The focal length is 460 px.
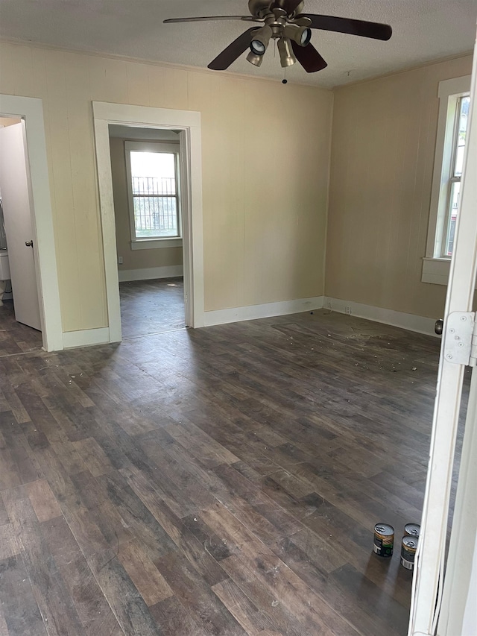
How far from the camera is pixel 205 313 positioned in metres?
5.16

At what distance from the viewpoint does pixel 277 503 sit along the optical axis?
6.94ft

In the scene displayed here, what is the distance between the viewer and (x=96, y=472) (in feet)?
7.76

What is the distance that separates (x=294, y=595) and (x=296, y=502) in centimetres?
52

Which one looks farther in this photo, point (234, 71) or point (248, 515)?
point (234, 71)

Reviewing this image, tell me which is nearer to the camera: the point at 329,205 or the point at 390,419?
the point at 390,419

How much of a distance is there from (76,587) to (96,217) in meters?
3.37

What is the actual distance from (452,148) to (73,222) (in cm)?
364

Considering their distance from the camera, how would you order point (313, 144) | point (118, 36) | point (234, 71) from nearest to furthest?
1. point (118, 36)
2. point (234, 71)
3. point (313, 144)

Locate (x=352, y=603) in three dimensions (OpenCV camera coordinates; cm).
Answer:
(39, 98, 159)

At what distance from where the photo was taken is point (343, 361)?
4.03m

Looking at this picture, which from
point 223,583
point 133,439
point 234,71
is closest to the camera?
point 223,583

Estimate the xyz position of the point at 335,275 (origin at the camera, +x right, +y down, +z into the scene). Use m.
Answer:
(1.23, -0.54, 5.86)

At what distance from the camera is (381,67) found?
180 inches

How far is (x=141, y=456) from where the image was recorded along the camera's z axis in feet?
8.25

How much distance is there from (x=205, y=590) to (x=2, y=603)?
0.69 m

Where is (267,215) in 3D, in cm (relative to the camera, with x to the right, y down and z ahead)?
(34, -119, 538)

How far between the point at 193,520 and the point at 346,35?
3632 millimetres

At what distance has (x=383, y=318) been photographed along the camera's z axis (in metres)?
5.29

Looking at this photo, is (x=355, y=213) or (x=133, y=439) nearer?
(x=133, y=439)

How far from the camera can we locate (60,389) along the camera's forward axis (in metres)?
3.42

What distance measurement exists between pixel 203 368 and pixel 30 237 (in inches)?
89.8

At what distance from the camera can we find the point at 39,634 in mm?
1468
